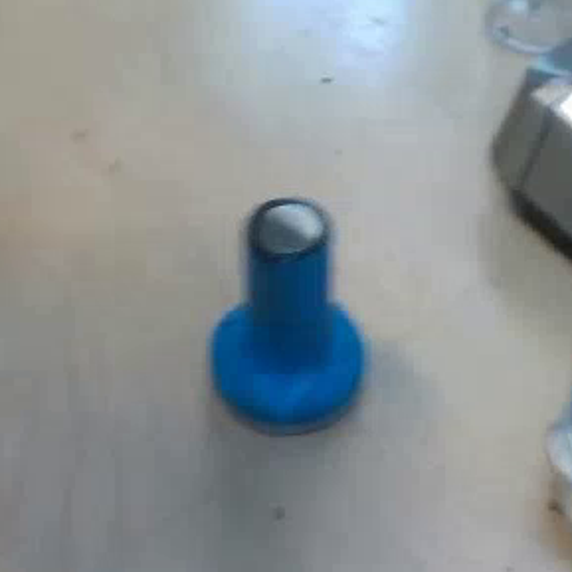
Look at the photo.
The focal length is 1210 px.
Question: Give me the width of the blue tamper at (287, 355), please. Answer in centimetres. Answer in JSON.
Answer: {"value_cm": 3.9}

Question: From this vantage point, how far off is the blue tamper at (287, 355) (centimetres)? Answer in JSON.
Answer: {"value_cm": 37.2}

